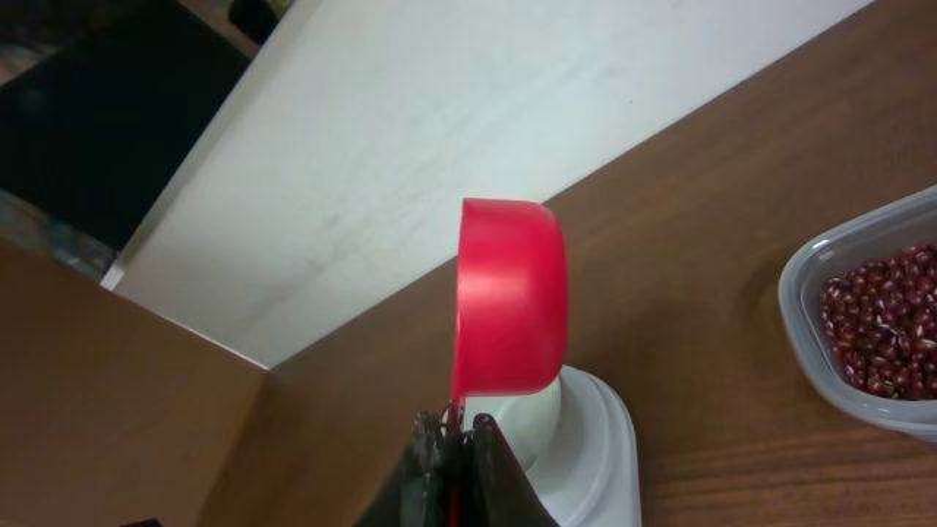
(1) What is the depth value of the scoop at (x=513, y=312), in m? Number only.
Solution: 0.099
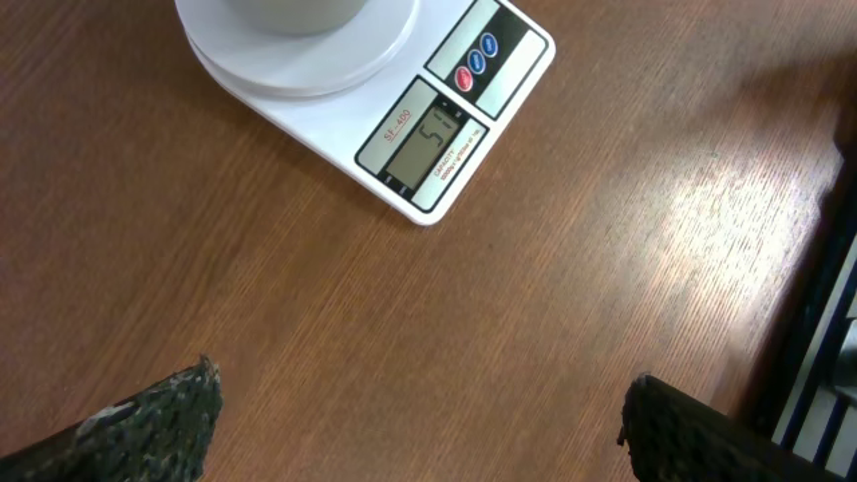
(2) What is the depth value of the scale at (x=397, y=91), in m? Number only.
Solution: 0.263
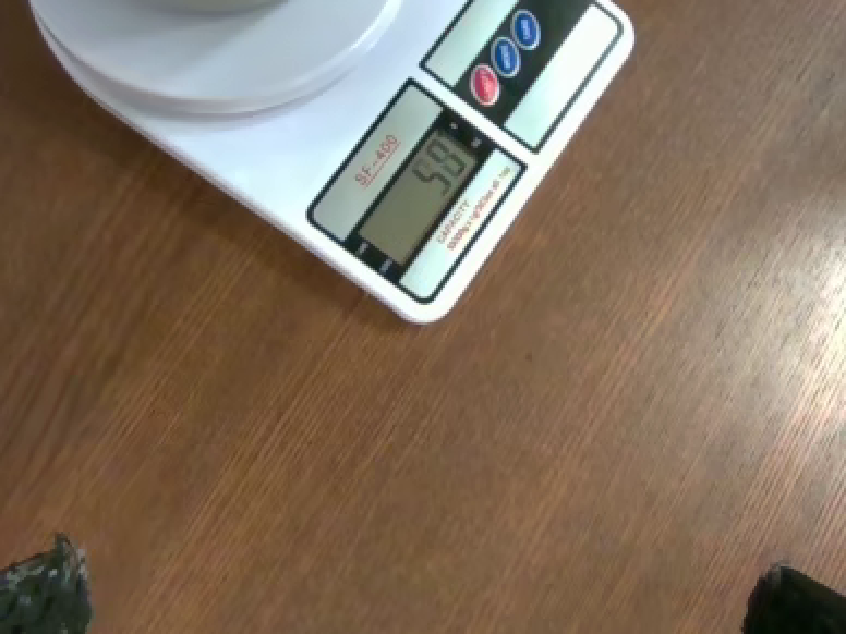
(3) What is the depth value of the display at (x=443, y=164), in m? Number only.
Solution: 0.265
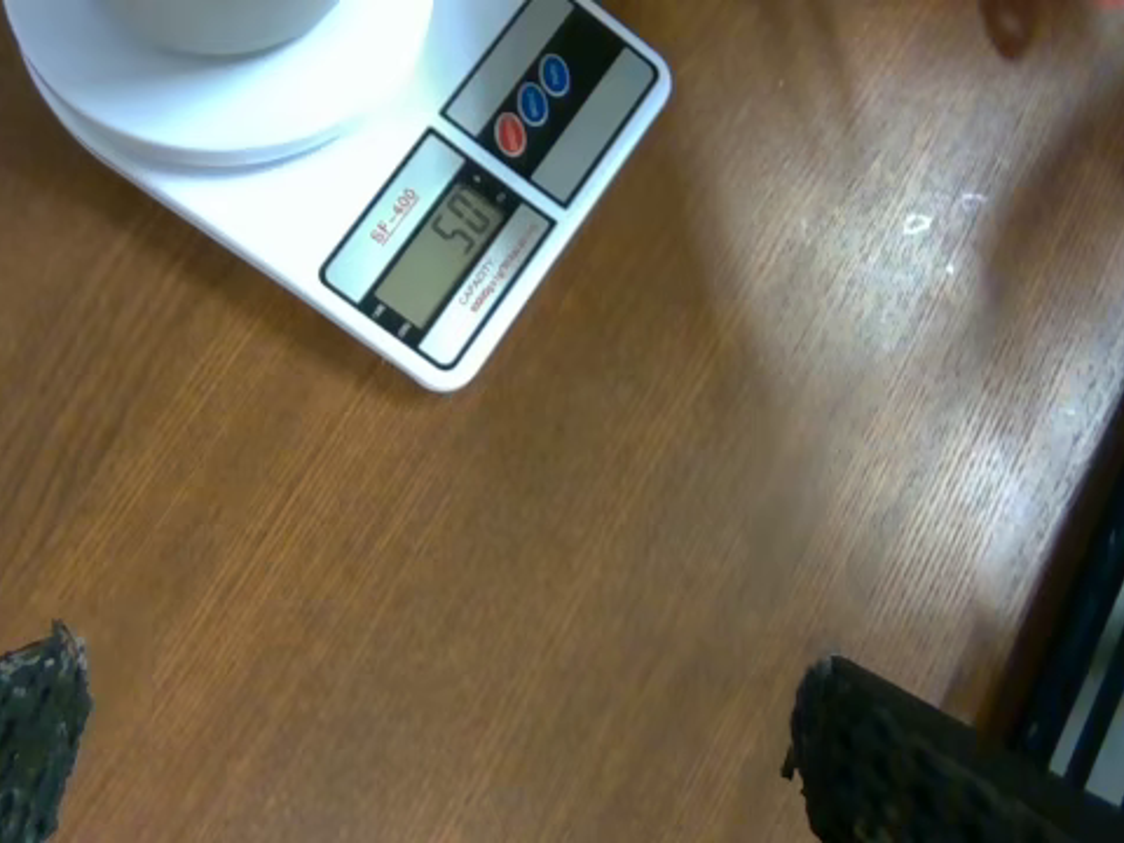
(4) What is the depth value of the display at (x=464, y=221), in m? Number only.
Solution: 0.265
